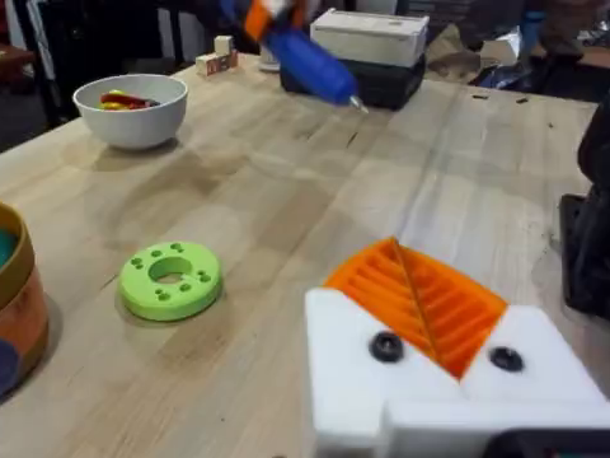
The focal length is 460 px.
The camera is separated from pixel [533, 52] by 168 centimeters.
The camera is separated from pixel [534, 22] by 168 centimeters.
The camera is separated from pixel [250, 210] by 52 centimeters.
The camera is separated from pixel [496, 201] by 56 centimeters.
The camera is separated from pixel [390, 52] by 78 centimeters.
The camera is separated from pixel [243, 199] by 54 centimeters.
